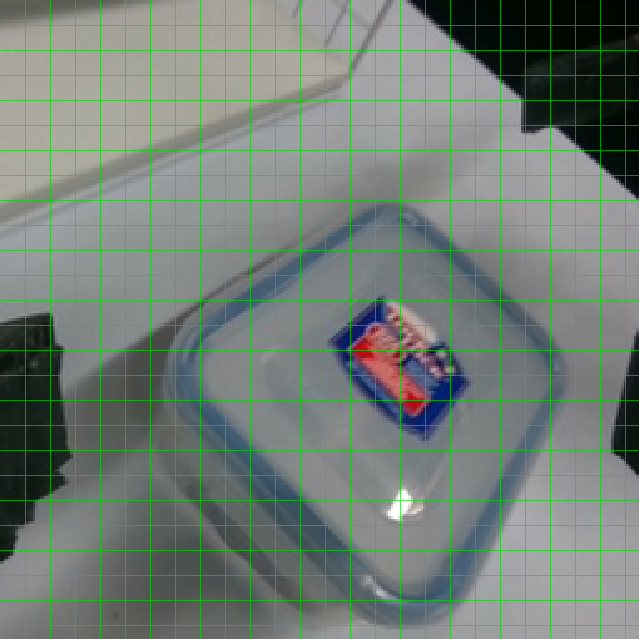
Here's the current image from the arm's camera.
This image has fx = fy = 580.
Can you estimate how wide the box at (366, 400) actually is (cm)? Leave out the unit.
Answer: 9
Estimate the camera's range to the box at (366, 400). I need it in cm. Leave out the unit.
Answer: 15
